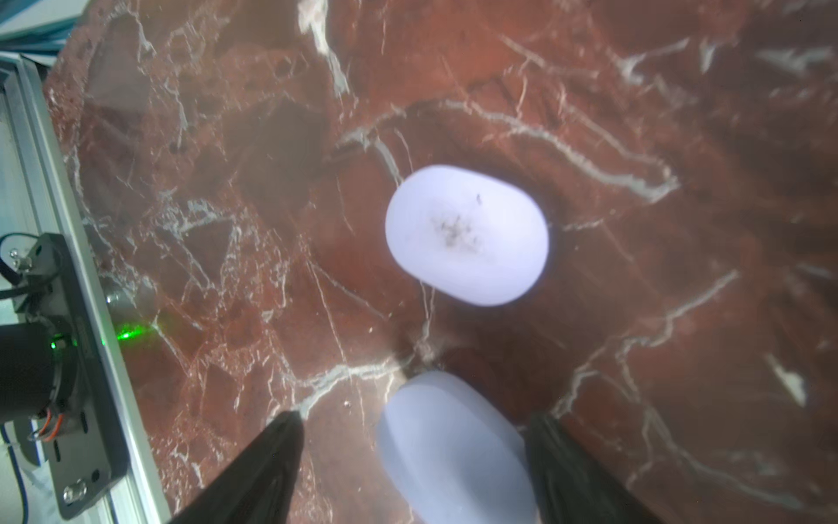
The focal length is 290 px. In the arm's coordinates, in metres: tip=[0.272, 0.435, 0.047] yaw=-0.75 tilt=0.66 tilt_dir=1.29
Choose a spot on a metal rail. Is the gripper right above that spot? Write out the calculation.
Metal rail: pixel (108, 332)
Going straight down, the gripper lands at: (421, 415)
Gap right in the image ≈ -0.257 m
Gap up in the image ≈ 0.011 m
Image right, in the arm's axes = (cos(yaw), sin(yaw)) = (cos(-0.75), sin(-0.75)) = (0.732, -0.682)
Image up, in the arm's axes = (-sin(yaw), cos(yaw)) = (0.682, 0.732)
Move = gap right × image right + gap up × image up = -0.257 × (0.732, -0.682) + 0.011 × (0.682, 0.732) = (-0.181, 0.183) m
New position = tip + move = (0.272, 0.435) + (-0.181, 0.183) = (0.091, 0.618) m
Distance to move = √((-0.181)² + 0.183²) = 0.257 m
Lined up (within 0.02 m)? 0.257 ≥ 0.02, so no
